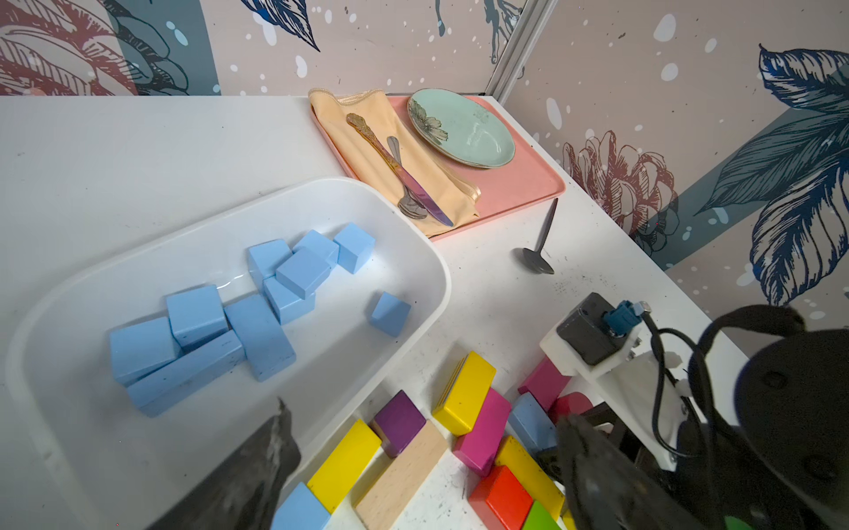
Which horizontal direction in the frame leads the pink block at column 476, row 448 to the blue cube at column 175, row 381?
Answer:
Left.
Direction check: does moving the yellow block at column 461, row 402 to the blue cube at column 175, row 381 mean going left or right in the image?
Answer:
Left.
